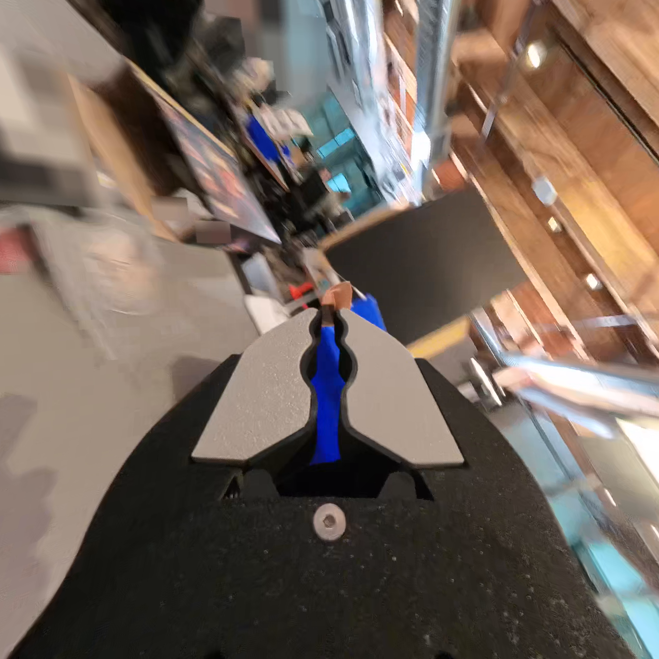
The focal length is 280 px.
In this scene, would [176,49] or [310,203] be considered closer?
[176,49]

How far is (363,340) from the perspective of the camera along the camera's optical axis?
4.10 inches

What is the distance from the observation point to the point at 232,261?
572 millimetres

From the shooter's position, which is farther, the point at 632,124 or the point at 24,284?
the point at 632,124

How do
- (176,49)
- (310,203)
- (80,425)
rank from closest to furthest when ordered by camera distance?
(80,425) < (176,49) < (310,203)

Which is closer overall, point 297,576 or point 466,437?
point 297,576

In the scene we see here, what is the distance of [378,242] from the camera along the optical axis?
621 mm

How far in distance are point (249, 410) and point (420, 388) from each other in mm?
51

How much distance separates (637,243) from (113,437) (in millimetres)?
4102

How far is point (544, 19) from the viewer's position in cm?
248.1

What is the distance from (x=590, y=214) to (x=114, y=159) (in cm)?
390.4

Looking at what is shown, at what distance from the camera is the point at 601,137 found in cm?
256.0

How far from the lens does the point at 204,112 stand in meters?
2.024

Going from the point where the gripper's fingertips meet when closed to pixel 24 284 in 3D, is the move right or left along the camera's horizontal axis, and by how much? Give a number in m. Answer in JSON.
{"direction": "left", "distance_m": 0.240}

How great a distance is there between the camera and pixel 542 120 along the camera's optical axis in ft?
9.636

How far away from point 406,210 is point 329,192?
3.512m

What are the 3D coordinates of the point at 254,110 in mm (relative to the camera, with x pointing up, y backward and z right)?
(2123, -2683, -724)

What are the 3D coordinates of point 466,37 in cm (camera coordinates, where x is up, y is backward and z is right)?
(336.1, -318.3, 158.2)

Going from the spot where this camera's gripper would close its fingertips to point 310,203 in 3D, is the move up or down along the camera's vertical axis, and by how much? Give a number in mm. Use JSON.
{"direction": "up", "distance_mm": 1756}

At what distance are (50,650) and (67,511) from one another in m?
0.204

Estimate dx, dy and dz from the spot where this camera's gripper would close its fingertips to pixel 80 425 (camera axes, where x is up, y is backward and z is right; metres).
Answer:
(-0.081, -0.063, -0.186)

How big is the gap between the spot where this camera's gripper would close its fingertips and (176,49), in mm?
2570

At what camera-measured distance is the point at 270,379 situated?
0.085 metres

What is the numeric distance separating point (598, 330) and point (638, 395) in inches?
47.97

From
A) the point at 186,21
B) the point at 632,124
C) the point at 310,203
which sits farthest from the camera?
the point at 310,203

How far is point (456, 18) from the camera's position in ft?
8.407

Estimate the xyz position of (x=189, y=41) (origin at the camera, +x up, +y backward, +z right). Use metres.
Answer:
(1.741, -1.671, -0.847)
